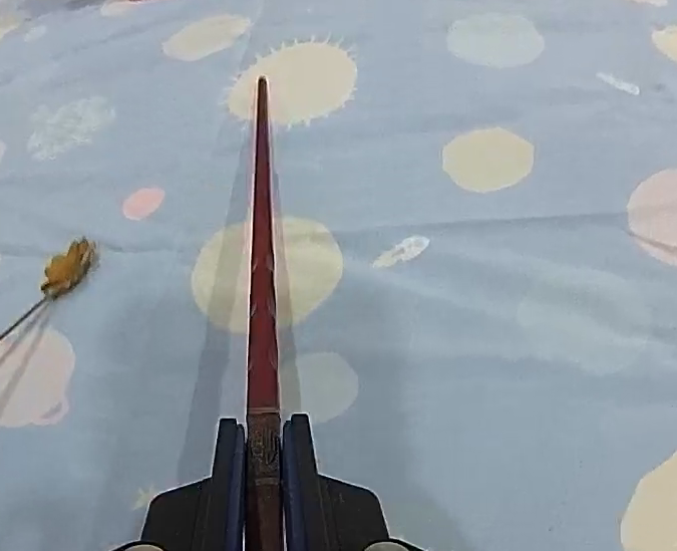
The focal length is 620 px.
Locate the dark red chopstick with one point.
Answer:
(263, 235)

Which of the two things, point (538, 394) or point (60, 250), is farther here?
point (60, 250)

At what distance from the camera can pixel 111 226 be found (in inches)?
9.55

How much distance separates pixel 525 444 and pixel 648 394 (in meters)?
0.040

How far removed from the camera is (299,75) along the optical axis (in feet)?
0.923

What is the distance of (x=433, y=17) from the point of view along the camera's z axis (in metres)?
0.294

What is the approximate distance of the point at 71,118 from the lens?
301mm

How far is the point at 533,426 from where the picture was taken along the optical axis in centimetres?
16.3

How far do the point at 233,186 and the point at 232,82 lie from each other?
7.5 centimetres

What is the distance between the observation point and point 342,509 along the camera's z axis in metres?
0.090

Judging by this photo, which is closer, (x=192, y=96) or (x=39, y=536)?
(x=39, y=536)

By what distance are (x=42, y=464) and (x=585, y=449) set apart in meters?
0.164

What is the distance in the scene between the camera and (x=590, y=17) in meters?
0.277

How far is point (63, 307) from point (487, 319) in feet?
0.502

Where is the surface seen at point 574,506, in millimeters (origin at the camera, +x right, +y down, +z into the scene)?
(63, 59, 146)

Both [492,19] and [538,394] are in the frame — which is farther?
[492,19]

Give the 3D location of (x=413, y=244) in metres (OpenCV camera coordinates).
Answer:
(0.025, -0.010, 0.209)

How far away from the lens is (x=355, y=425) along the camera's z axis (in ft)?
0.566
